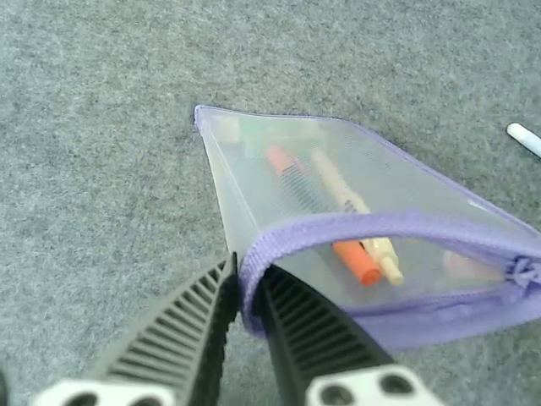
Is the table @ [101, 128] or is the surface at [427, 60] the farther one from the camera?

The surface at [427, 60] is deeper.

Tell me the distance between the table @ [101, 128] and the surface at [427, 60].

Roughly 28.0 centimeters in a straight line.

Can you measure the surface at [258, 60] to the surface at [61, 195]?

It comes to 18.4 centimeters.

